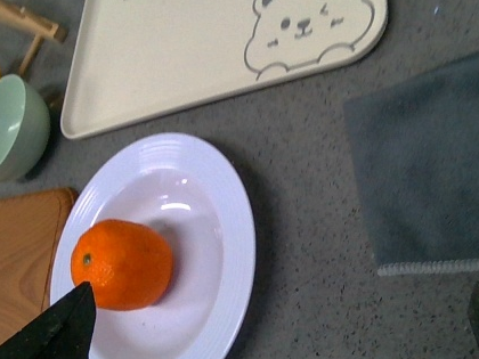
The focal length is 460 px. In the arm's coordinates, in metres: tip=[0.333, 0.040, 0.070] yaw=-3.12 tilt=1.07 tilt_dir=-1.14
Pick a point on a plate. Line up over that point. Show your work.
Plate: pixel (170, 181)
Going straight down, the gripper lands at: (458, 353)
Gap right in the picture ≈ -0.197 m
Gap up in the picture ≈ 0.142 m
Picture right, in the arm's axes = (cos(yaw), sin(yaw)) = (cos(-3.12), sin(-3.12)) = (-1.000, -0.022)
Picture up, in the arm's axes = (-sin(yaw), cos(yaw)) = (0.022, -1.000)
Move = gap right × picture right + gap up × picture up = -0.197 × (-1.000, -0.022) + 0.142 × (0.022, -1.000) = (0.200, -0.138) m
Goal = tip + move = (0.333, 0.040) + (0.200, -0.138) = (0.533, -0.098) m
Distance to move = √(0.200² + (-0.138)²) = 0.243 m
Lined up before the move (within 0.02 m)? 0.243 ≥ 0.02, so no
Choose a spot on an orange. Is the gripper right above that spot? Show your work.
Orange: pixel (124, 258)
Going straight down, the gripper lands at: (458, 353)
Gap right in the picture ≈ -0.201 m
Gap up in the picture ≈ 0.067 m
Picture right, in the arm's axes = (cos(yaw), sin(yaw)) = (cos(-3.12), sin(-3.12)) = (-1.000, -0.022)
Picture up, in the arm's axes = (-sin(yaw), cos(yaw)) = (0.022, -1.000)
Move = gap right × picture right + gap up × picture up = -0.201 × (-1.000, -0.022) + 0.067 × (0.022, -1.000) = (0.202, -0.063) m
Goal = tip + move = (0.333, 0.040) + (0.202, -0.063) = (0.535, -0.023) m
Distance to move = √(0.202² + (-0.063)²) = 0.212 m
Lined up (within 0.02 m)? 0.212 ≥ 0.02, so no
